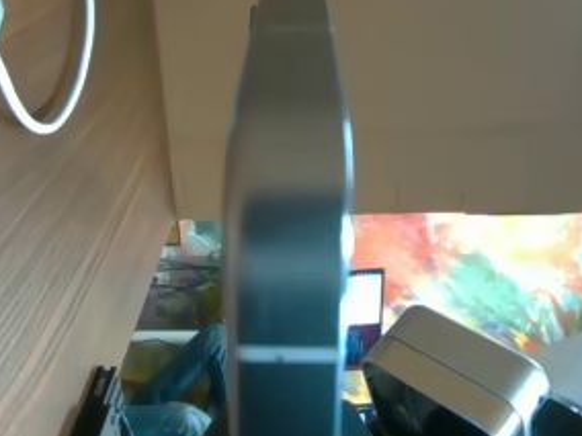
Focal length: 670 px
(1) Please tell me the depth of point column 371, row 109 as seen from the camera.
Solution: 35.5 in
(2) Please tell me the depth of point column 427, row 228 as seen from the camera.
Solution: 102.6 in
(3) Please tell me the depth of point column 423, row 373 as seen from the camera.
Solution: 6.6 in
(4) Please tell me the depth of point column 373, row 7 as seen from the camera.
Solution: 32.7 in
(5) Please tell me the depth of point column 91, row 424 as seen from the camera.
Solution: 23.7 in
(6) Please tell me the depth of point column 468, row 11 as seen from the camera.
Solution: 32.7 in
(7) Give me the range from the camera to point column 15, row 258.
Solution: 18.8 in
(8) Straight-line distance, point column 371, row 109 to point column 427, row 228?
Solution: 69.6 in
